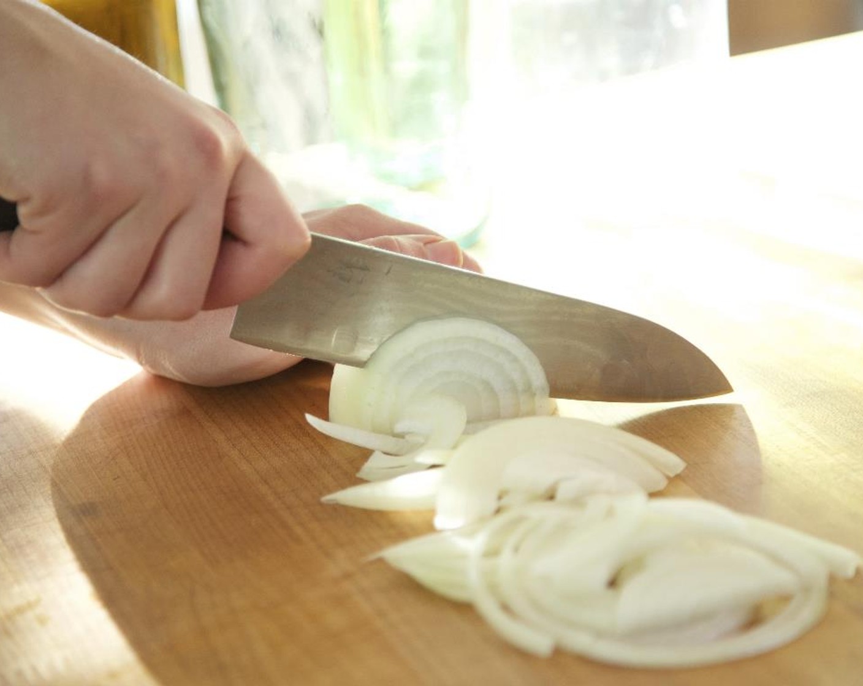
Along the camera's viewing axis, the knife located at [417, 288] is 609 mm out.
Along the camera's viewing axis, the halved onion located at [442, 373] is 616 mm out.
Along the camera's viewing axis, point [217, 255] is 546 mm out.
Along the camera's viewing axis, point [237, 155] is 530 mm out.
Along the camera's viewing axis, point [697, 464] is 592 mm out.
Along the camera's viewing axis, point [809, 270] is 751 mm out.
